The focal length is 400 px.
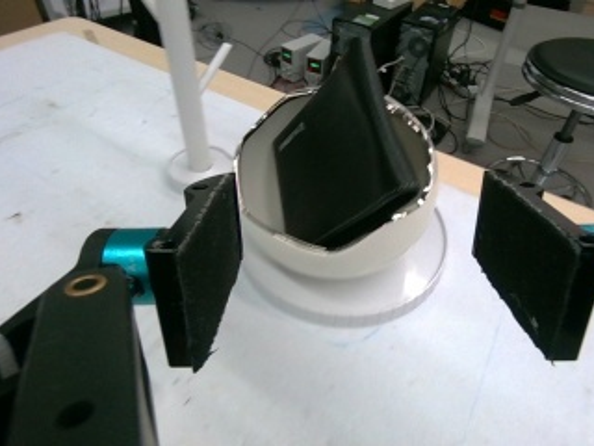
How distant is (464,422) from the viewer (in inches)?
9.13

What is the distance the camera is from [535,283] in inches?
3.22

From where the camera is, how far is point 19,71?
0.51 m

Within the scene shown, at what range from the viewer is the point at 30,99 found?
1.537 feet

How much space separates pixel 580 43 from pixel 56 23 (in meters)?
1.11

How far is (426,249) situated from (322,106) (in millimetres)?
136

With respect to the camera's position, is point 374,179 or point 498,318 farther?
point 498,318

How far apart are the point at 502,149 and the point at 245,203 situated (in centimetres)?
150.3

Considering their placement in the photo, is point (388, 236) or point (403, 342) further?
point (403, 342)

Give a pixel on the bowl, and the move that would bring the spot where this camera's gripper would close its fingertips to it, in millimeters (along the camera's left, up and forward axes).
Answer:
[351, 257], offset (-15, -14, 122)

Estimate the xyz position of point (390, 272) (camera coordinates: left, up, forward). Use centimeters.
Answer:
(-6.9, -3.6, 29.1)

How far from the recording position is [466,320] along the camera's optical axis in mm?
279

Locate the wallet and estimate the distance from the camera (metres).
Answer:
[342, 158], 0.236 metres

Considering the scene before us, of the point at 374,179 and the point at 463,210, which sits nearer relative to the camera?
the point at 374,179

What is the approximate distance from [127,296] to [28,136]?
0.43 meters

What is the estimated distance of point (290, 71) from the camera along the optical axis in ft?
5.85

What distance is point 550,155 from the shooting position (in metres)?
1.05

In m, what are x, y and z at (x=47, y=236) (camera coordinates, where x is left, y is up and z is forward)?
(0.192, -0.011, 0.325)

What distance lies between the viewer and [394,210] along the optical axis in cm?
21.4
